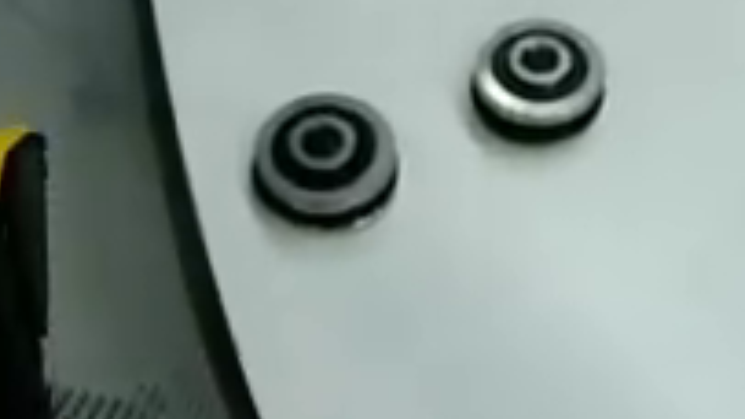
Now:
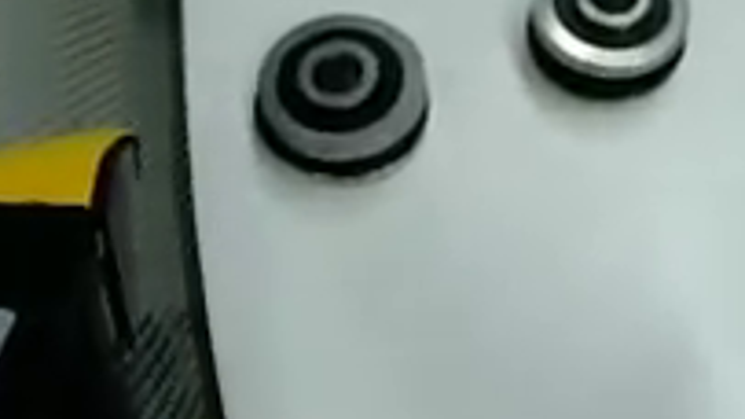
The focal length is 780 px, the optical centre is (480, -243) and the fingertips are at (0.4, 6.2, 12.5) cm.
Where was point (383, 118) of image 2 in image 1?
[361, 176]
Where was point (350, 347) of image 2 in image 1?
[360, 367]
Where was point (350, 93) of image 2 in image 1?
[333, 157]
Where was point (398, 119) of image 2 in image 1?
[374, 176]
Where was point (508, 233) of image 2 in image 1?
[475, 262]
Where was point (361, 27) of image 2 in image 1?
[338, 103]
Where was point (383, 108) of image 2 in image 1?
[361, 168]
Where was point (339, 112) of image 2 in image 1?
[325, 173]
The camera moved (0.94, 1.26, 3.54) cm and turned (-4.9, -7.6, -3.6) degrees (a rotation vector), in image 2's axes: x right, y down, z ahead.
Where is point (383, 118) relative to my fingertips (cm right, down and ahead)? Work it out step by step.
Same point in image 1: (361, 176)
Lens distortion: too large to triangulate
Estimated depth ≈ 16.5 cm
Right of the camera ≈ -2.2 cm
Down from the camera ≈ 8.3 cm
From the fingertips = (right, down, depth) − fingertips = (-2.2, 8.3, 16.5) − (0.4, 6.2, 12.5) = (-2.6, 2.1, 4.0) cm
Would the fingertips close on that exact spot? no
